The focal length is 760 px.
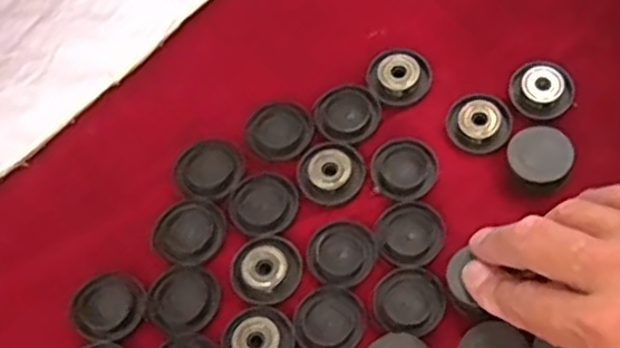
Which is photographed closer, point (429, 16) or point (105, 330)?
point (105, 330)

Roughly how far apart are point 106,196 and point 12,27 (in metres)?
0.113

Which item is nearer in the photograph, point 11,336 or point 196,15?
point 11,336

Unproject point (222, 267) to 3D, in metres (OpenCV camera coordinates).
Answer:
(-0.040, 0.045, 0.377)

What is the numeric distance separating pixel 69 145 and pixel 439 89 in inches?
7.49

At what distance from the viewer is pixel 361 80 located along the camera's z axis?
405mm

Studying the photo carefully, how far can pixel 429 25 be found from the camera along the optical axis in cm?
41.7

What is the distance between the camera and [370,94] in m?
0.401

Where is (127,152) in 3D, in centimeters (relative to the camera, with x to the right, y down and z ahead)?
(-8.9, -1.0, 41.3)

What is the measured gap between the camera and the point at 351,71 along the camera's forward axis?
16.13 inches

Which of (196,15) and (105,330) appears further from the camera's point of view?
(196,15)

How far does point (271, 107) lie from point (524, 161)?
0.442 feet

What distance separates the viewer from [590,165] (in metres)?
0.365

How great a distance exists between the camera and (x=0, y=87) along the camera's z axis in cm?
42.6

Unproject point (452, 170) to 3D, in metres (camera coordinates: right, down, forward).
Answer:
(0.072, -0.002, 0.379)

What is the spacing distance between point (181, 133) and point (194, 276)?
0.078m

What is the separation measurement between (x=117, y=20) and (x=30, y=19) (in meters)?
0.048

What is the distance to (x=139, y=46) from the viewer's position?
1.391 feet

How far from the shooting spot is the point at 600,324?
0.841ft

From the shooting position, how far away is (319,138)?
1.299 feet

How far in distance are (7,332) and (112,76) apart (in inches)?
5.33
